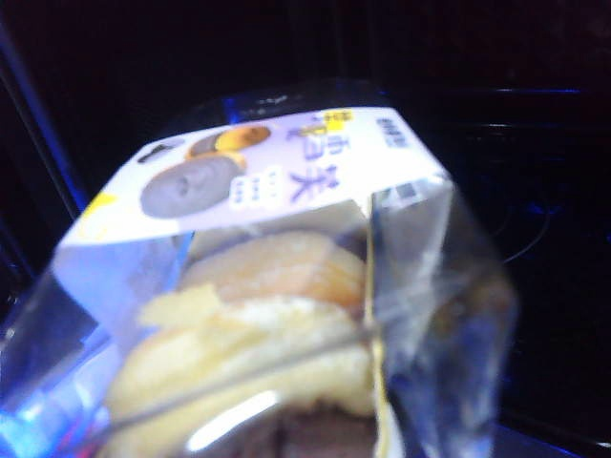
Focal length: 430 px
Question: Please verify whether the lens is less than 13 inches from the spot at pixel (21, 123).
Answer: yes

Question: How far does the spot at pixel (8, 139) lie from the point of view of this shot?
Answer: about 8.6 inches

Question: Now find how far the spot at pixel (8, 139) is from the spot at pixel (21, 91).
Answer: about 1.0 inches

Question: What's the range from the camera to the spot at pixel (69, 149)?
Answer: about 9.3 inches

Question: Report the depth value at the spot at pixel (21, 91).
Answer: about 8.5 inches

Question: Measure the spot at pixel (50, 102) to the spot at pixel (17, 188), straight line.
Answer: about 1.9 inches

